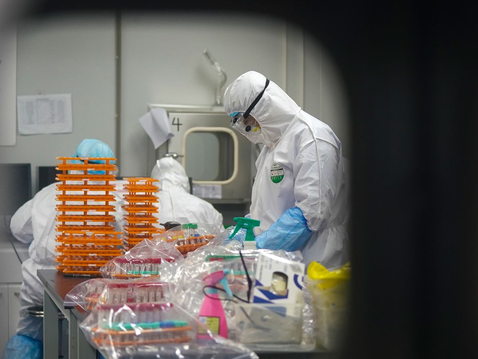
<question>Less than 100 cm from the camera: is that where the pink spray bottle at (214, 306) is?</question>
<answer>no</answer>
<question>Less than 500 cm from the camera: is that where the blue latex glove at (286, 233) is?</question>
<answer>yes</answer>
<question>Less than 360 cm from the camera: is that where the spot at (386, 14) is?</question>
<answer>yes</answer>
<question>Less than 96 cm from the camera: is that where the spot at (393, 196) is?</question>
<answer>no</answer>
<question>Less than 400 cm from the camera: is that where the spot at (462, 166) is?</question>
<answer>yes</answer>
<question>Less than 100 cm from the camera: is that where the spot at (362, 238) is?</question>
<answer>no</answer>
